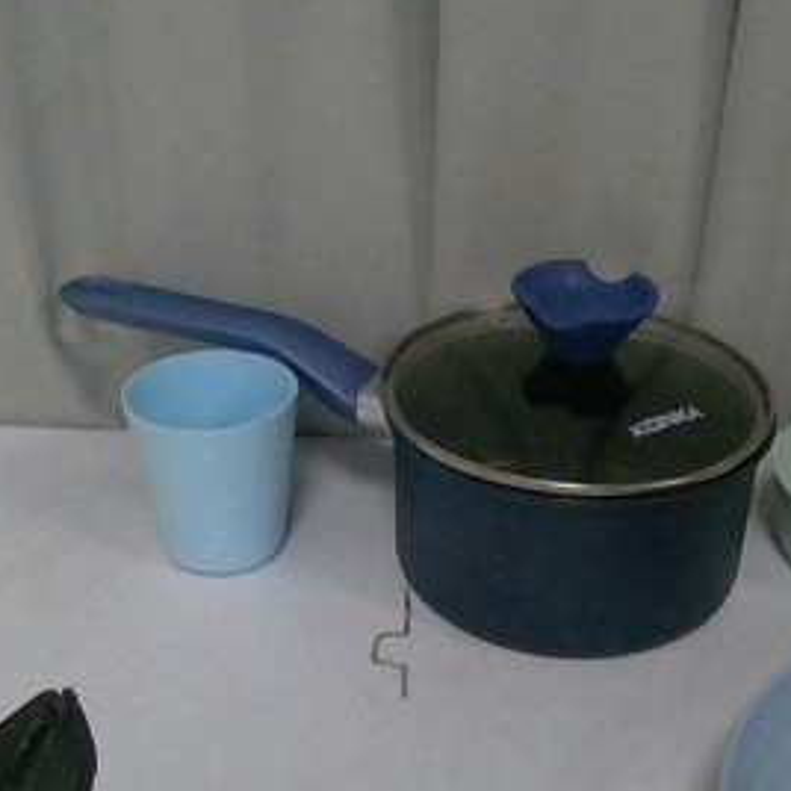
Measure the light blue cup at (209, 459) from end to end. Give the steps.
Actual size ≈ 10.3 cm
Endpoints: (209, 349), (209, 574)
Size in the image = 574 - 349 = 225 px
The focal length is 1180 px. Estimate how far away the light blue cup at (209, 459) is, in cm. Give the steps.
Depth = focal length * actual size / size in the image = 1180 * 10.3 / 225 = 54.0 cm
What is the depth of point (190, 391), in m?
0.54
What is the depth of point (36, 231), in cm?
56.4
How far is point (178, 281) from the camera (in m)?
0.57
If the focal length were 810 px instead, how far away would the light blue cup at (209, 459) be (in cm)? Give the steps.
Depth = focal length * actual size / size in the image = 810 * 10.3 / 225 = 37.1 cm
